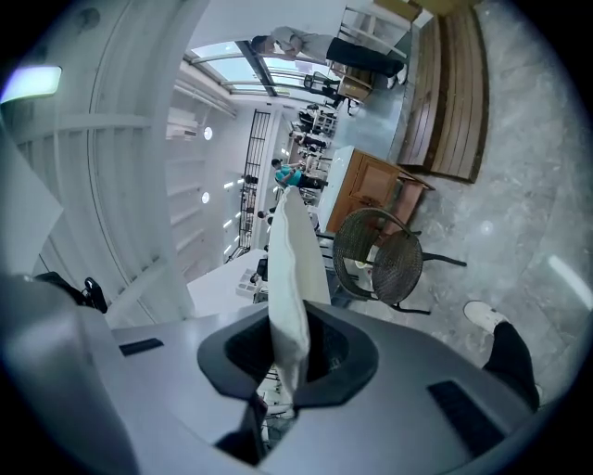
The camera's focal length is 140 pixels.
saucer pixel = no saucer in view
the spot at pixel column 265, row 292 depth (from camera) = 309 cm
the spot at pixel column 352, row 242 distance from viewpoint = 93 cm
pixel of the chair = column 382, row 256
